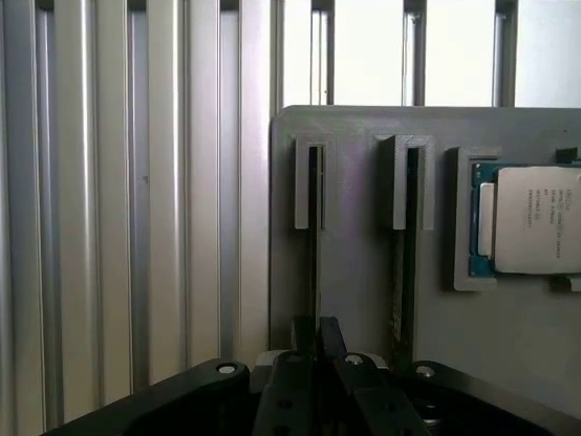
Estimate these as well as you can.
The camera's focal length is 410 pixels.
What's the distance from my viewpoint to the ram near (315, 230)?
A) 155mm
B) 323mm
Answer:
A
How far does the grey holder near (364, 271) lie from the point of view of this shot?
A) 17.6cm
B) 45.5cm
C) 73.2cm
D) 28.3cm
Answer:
A
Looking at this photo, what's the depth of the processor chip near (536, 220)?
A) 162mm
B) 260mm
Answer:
A
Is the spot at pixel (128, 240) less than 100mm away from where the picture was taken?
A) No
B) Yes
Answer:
A
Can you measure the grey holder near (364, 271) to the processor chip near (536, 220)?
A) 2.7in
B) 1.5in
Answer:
A
